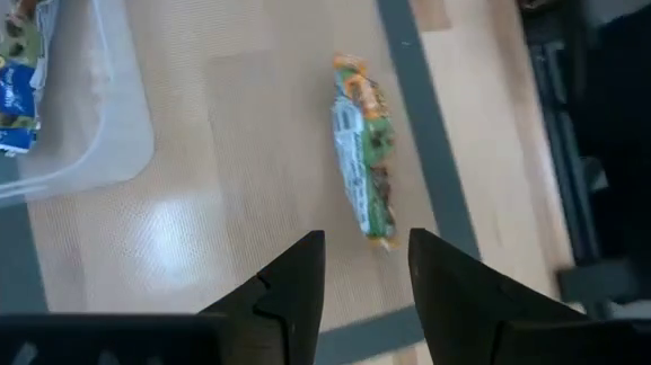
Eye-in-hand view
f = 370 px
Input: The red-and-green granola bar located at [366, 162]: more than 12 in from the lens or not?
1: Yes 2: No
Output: 2
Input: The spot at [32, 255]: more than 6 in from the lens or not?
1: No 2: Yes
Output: 2
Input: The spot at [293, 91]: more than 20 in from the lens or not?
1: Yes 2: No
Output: 2
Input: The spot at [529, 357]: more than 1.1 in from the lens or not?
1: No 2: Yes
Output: 2
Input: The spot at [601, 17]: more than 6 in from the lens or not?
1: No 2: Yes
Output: 2
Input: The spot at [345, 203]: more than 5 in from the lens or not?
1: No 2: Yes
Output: 2
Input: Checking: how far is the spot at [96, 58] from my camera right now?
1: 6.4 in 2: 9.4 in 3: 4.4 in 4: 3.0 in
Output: 2
